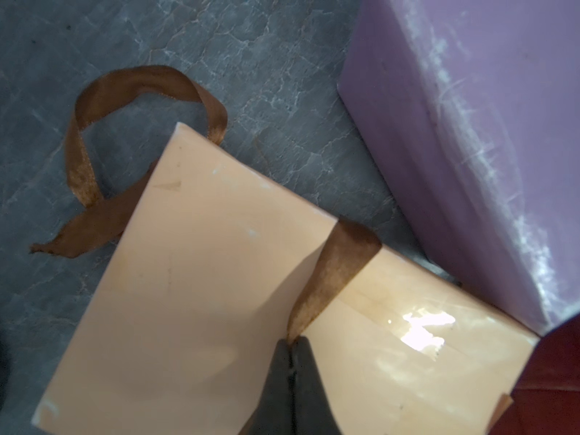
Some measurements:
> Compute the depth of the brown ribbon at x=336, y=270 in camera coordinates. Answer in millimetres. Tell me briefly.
Maybe 93 millimeters.
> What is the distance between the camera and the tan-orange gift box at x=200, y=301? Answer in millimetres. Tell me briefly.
Approximately 95 millimeters.
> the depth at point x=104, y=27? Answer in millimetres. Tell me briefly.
Somewhere near 149 millimeters.
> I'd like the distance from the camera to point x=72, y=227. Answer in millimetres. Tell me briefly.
Roughly 149 millimeters.
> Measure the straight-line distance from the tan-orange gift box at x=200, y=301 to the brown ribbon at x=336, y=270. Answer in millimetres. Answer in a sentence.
It comes to 54 millimeters.
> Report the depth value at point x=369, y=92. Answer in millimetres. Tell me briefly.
Depth: 115 millimeters.
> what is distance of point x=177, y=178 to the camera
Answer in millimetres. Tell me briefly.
About 93 millimeters.
